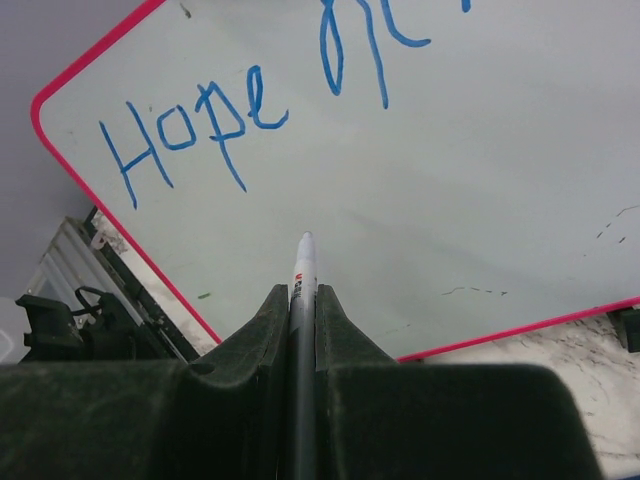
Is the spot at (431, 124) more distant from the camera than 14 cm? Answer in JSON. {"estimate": true}
